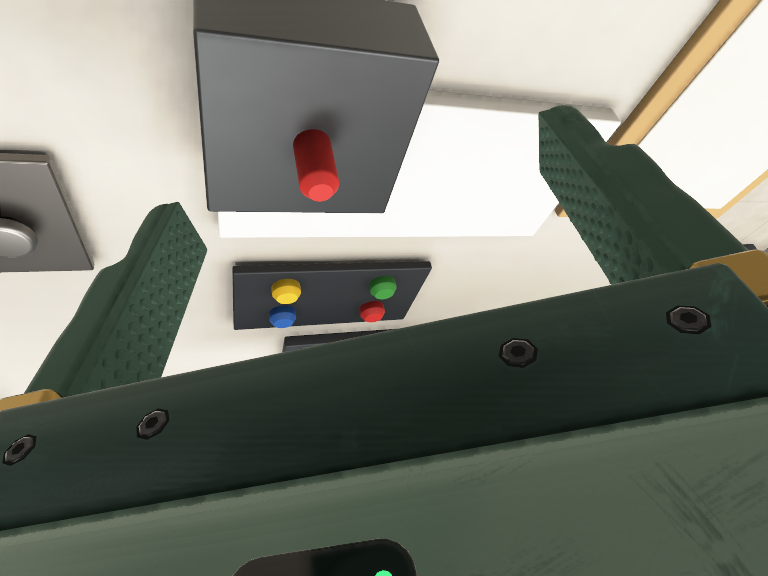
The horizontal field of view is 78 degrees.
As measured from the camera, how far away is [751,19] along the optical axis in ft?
1.043

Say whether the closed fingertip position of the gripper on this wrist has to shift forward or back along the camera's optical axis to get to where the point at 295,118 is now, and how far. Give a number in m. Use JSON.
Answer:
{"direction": "forward", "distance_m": 0.088}

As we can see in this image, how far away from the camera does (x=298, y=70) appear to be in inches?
8.49

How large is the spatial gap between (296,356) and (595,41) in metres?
0.347

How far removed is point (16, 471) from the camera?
0.065 metres

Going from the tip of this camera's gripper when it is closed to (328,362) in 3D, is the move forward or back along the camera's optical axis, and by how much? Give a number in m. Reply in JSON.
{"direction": "back", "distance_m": 0.082}

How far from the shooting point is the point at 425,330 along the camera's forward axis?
67mm

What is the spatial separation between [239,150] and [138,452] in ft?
0.689

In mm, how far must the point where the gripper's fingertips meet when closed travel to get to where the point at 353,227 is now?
262

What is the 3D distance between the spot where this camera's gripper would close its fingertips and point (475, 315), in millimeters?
92

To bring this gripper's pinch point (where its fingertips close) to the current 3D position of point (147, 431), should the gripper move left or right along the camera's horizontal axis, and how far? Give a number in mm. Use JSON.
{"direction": "left", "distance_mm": 24}

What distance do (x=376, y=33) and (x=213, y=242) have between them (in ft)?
0.832

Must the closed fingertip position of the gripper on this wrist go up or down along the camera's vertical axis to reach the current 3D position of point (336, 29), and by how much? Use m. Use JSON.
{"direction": "up", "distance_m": 0.086}

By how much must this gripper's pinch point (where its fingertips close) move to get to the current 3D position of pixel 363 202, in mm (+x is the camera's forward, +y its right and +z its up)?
(150, -5, 22)

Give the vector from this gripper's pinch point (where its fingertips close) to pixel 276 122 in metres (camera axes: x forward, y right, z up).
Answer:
(0.087, -0.046, 0.050)

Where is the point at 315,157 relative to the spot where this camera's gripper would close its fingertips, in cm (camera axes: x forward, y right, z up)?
(8.4, -2.6, 3.2)

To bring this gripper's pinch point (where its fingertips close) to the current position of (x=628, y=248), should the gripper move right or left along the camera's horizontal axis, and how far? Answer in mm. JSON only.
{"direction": "right", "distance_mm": 56}

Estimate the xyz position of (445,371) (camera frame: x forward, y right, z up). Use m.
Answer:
(0.061, 0.008, -0.011)

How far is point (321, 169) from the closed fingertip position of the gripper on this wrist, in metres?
0.087

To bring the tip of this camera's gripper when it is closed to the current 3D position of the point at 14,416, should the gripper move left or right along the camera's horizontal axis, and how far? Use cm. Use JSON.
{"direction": "left", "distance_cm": 4.9}
